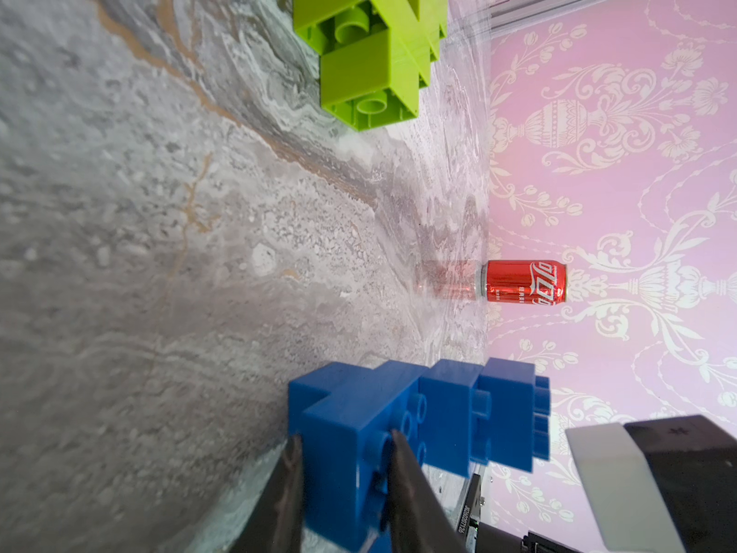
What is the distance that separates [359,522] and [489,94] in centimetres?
65.8

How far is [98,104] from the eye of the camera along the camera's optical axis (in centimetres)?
5.9

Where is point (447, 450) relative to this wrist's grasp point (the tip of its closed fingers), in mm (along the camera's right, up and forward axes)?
(35, -11, 22)

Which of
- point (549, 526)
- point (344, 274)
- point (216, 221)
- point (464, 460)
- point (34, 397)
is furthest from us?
point (549, 526)

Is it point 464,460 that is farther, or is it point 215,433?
point 464,460

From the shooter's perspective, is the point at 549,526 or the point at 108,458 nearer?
the point at 108,458

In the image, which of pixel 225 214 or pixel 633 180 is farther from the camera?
pixel 633 180

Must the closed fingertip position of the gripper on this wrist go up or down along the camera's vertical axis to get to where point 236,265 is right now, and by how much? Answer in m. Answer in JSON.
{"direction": "up", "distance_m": 0.052}

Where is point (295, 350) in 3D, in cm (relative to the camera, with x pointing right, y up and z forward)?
(-2.8, -2.6, 11.6)

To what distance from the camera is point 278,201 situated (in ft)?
0.348

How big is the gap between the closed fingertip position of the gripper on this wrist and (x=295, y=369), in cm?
3.4

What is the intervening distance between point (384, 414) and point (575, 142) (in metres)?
0.679

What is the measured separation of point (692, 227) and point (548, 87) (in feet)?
1.068

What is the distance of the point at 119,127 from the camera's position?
63mm

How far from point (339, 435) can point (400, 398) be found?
3.0cm

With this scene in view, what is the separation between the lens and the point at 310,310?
12.4cm

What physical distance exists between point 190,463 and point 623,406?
0.739 metres

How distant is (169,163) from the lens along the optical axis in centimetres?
7.3

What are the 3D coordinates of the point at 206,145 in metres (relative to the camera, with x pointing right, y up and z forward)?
(-0.044, 0.033, 0.081)

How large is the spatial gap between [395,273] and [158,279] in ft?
0.485

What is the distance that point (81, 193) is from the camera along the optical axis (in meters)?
0.057

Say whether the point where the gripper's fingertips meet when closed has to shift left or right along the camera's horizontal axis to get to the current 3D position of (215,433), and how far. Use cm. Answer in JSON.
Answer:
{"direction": "left", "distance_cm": 3.7}

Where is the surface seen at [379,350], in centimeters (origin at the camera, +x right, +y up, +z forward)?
(0.6, -4.0, 18.4)

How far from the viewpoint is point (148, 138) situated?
0.068 metres

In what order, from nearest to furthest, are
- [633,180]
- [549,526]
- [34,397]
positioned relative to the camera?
[34,397], [633,180], [549,526]

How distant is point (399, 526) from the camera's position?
0.240 ft

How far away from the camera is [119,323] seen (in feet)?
0.210
